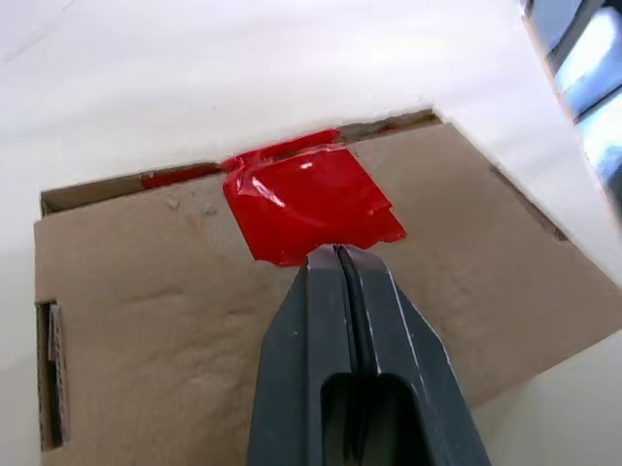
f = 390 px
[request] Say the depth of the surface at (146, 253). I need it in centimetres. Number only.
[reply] 10.3
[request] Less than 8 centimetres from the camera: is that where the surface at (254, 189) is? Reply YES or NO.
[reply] NO.
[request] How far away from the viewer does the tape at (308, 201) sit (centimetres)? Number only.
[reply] 11.9
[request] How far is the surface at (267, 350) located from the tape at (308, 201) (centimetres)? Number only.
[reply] 6.4
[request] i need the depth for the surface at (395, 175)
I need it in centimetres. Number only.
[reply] 12.9
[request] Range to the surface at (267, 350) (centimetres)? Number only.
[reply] 6.3
